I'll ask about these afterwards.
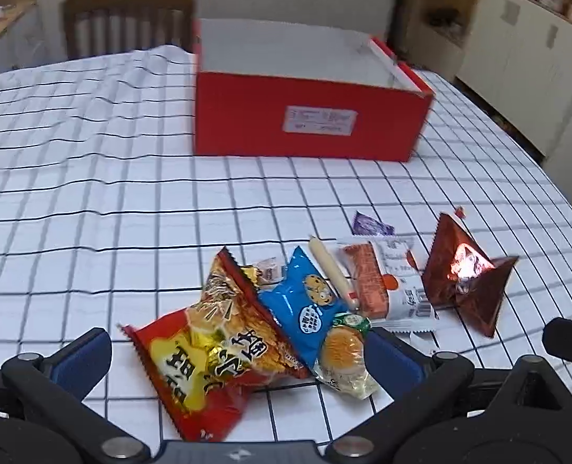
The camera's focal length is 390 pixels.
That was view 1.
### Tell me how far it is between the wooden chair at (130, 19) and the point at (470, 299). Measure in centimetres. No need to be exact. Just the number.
123

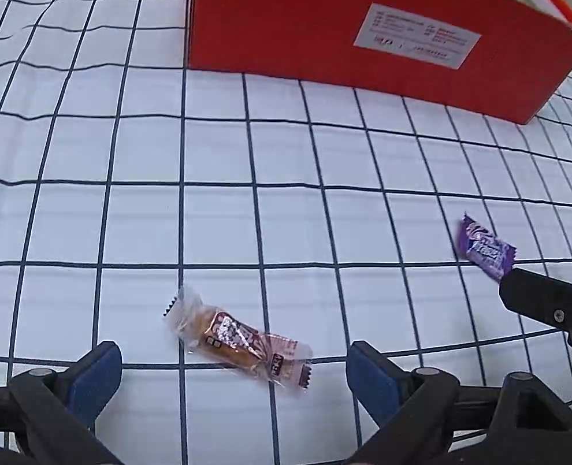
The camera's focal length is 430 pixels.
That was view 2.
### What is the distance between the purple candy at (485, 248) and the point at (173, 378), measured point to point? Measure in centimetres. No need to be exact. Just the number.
18

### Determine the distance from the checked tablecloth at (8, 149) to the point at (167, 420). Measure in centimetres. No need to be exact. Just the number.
17

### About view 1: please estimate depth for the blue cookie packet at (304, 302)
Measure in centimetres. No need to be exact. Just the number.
27

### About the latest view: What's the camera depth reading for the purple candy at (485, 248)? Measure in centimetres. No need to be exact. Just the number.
23

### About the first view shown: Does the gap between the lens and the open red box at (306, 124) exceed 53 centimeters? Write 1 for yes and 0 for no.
0

